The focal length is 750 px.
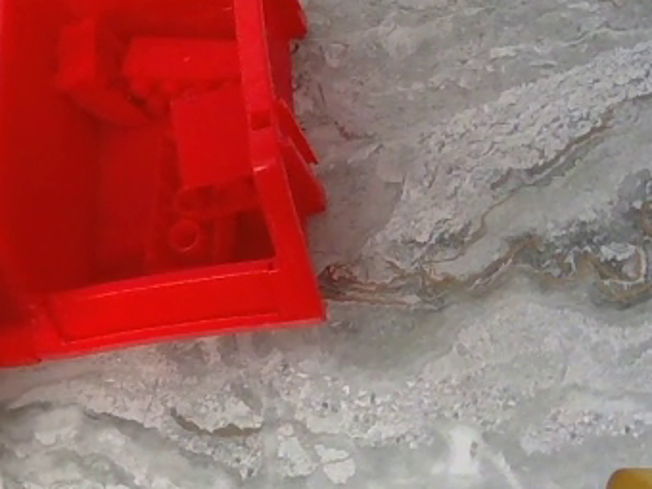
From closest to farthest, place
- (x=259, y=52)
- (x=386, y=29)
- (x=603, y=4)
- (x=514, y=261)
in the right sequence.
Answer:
(x=259, y=52) → (x=514, y=261) → (x=603, y=4) → (x=386, y=29)

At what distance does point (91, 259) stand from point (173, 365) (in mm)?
64

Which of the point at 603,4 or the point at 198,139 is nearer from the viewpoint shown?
the point at 198,139

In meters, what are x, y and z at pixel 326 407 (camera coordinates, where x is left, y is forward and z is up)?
(0.000, 0.291, -0.063)

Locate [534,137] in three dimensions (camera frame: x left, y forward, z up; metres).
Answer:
(-0.081, 0.304, 0.043)

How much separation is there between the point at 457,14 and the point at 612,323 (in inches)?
5.75

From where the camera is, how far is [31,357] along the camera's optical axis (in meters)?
0.290

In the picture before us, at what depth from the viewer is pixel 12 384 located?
12.94 inches

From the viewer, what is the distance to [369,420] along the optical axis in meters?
0.285

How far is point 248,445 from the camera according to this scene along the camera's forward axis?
0.293 metres

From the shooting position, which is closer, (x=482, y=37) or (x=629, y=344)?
(x=629, y=344)

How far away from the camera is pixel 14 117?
287mm

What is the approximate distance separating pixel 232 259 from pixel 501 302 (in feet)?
0.340

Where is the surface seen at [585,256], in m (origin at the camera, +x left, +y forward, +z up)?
(-0.094, 0.285, -0.004)

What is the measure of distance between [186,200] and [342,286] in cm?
7.2

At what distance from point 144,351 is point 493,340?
0.471ft

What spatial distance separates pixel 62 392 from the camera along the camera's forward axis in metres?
0.321

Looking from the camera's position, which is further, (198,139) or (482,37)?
(482,37)

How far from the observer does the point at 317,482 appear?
283 mm

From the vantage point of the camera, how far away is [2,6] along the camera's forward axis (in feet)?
0.965

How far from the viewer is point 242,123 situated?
0.875 feet

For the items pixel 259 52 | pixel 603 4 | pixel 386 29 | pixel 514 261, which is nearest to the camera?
pixel 259 52

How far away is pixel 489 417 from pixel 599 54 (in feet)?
0.492
